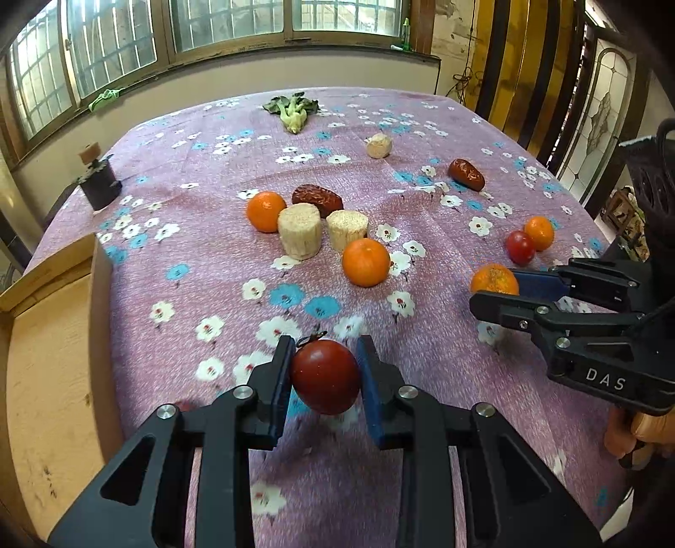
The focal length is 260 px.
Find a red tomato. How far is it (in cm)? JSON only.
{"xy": [325, 377], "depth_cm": 9.6}
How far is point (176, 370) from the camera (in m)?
0.141
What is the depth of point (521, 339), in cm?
15.2
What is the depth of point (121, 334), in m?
0.152
